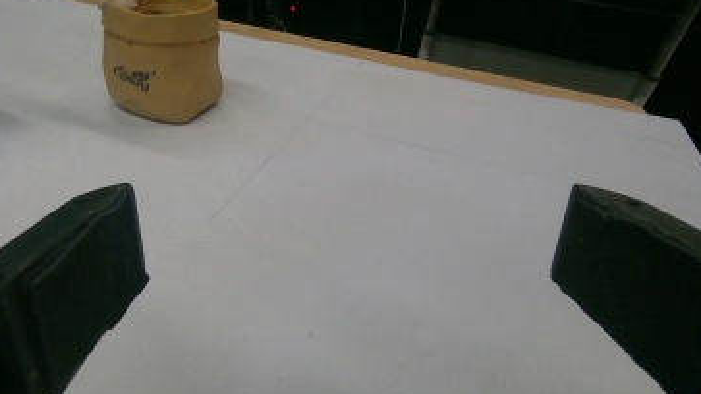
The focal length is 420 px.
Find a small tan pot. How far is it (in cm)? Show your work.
Position in the image: (161, 56)
Endpoints: (105, 56), (217, 56)
Apparent size = 217 - 105 = 112 px
True size: about 7.6 cm
Depth = focal length * true size / apparent size = 420 * 7.6 / 112 = 28.5 cm
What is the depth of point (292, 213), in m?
0.233
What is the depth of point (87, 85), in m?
0.349
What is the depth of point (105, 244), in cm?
7.4
